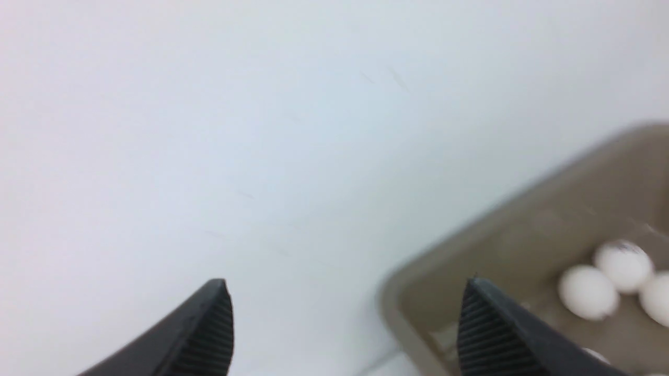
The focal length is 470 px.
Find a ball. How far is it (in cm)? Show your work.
Pixel: (586, 290)
Edge pixels: (570, 311), (605, 276)
Apparent span = √((605 − 570)² + (311 − 276)²) = 49 px
True span ≈ 3.7 cm
Depth = focal length × true span / apparent span = 470 × 3.7 / 49 = 35.5 cm
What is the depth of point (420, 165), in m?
0.286
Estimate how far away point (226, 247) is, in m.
0.241
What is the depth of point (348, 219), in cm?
27.7
